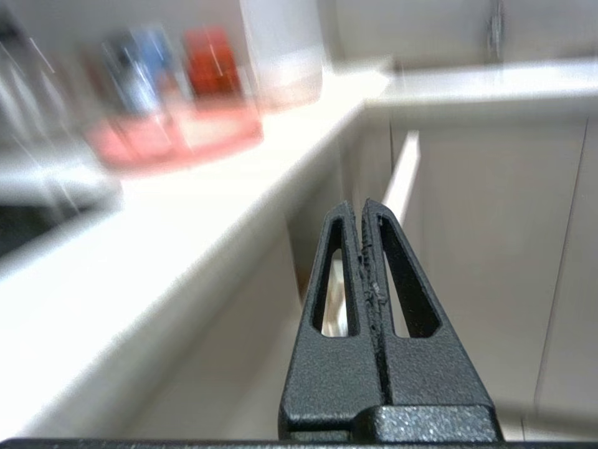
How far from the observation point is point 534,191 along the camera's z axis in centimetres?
71.0

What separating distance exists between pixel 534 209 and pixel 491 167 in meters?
0.115

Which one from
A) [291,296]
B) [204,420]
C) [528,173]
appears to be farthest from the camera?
[528,173]

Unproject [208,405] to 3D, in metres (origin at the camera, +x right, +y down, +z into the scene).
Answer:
(-0.075, 0.149, 0.334)

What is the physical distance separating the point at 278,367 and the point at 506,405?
786mm

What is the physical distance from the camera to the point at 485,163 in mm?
717

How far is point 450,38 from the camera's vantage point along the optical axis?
3.782ft

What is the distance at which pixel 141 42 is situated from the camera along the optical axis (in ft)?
2.397

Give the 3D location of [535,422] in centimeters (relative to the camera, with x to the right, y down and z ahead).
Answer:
(59.9, 50.3, 98.2)

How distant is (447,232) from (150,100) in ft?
1.999

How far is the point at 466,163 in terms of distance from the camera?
0.729 meters

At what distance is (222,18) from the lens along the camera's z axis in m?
0.710

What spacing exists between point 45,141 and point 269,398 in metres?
0.467

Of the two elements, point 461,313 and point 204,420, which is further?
point 461,313

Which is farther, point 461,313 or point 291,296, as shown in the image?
point 461,313

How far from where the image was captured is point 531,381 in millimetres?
914

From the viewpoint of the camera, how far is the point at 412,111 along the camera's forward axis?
2.354ft

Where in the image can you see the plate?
(171, 140)
